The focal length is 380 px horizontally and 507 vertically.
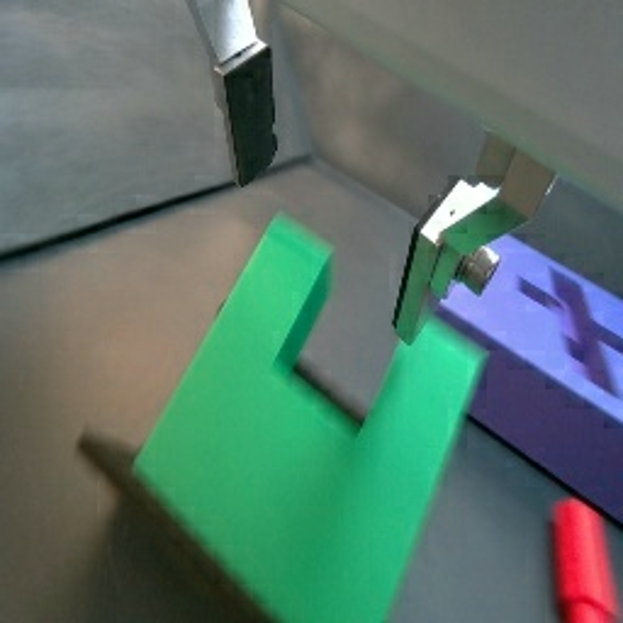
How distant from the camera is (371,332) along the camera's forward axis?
0.323 m

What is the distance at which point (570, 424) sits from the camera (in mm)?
252

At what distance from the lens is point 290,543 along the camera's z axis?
0.442ft

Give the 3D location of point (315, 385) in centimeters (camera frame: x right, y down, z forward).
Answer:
(0.5, 2.7, 18.4)

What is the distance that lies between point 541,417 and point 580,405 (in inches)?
0.92

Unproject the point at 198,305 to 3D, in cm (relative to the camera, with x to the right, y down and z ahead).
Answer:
(-7.7, -0.3, 27.5)

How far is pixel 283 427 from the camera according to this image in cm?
14.7

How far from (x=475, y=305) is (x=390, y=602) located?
20.1cm

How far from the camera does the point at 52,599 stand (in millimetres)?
138

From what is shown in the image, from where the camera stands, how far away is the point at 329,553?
0.133m

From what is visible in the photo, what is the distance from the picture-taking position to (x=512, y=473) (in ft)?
0.855

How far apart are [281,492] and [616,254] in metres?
0.530

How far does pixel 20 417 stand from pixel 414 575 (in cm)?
20.1

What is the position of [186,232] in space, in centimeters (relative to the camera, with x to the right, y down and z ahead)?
(-10.5, -5.2, 33.6)

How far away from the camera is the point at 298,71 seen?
1.902 ft

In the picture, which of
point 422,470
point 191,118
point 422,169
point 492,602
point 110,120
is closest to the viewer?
point 422,470

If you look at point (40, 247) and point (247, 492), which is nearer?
point (247, 492)

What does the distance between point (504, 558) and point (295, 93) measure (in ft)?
1.722

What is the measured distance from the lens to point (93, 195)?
292mm

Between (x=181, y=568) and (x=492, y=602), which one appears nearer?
(x=181, y=568)

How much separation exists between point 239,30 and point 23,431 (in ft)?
0.541

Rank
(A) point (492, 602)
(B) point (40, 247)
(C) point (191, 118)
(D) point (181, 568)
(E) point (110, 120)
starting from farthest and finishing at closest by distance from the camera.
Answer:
(C) point (191, 118)
(E) point (110, 120)
(B) point (40, 247)
(A) point (492, 602)
(D) point (181, 568)

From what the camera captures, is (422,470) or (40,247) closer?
(422,470)
